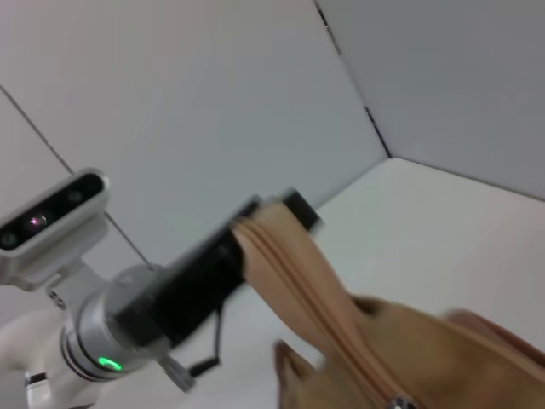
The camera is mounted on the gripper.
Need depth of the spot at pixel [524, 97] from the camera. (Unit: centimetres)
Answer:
~52.8 centimetres
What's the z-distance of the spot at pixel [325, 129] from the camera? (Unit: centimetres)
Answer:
~85.3 centimetres
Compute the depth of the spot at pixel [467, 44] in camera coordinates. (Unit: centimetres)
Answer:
~55.2 centimetres
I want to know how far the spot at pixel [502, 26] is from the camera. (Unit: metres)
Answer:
~0.494 metres
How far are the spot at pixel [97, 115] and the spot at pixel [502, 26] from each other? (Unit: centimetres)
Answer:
~50.8 centimetres
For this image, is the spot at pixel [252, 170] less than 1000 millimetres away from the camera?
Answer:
yes
